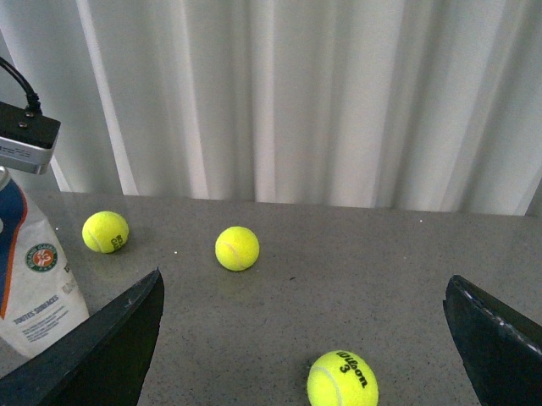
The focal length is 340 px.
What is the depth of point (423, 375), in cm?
37.7
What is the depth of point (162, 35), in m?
0.582
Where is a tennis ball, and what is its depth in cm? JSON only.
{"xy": [341, 380], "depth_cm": 30.8}
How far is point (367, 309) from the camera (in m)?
0.464
